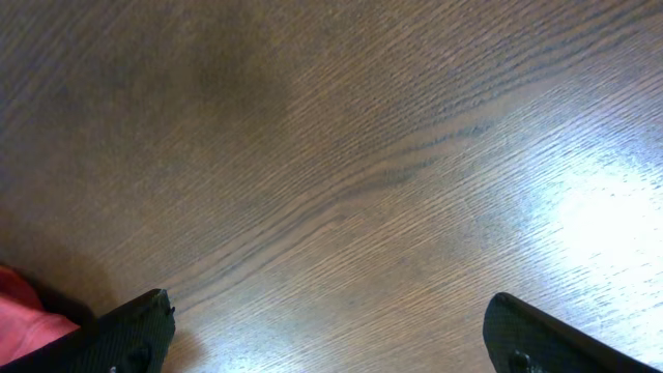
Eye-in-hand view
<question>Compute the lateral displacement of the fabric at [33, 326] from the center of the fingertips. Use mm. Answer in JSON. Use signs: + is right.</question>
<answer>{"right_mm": -218}</answer>
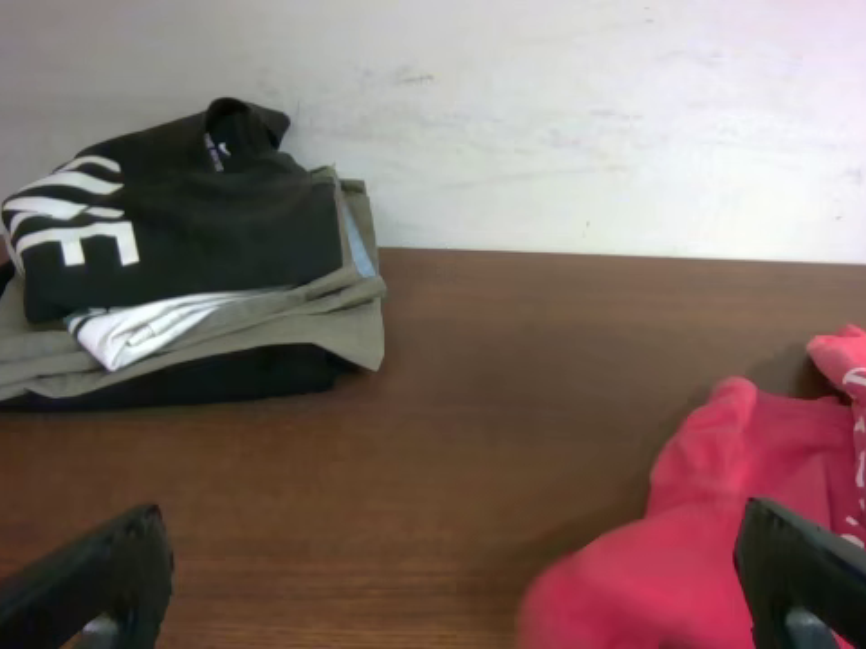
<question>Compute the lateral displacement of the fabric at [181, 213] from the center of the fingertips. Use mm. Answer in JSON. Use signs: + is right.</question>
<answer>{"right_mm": -201}</answer>
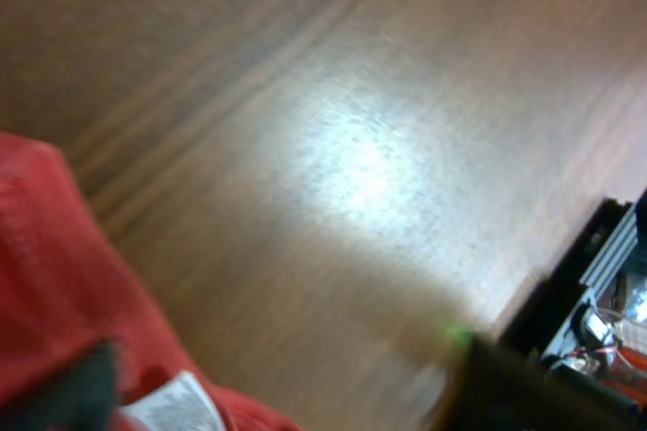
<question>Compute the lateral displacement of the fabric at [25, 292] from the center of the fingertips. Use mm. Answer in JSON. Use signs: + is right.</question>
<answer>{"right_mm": -89}</answer>
